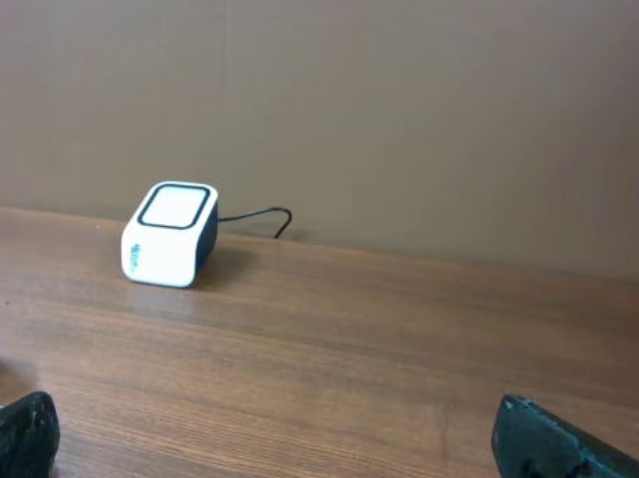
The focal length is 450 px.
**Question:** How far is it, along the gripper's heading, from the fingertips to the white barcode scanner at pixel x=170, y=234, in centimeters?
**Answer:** 39.5 cm.

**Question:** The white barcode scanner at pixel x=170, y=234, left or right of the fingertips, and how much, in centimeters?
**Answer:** Left: 12.0 cm.

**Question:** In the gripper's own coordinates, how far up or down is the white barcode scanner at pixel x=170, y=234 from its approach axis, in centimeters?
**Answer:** Down: 12.4 cm.

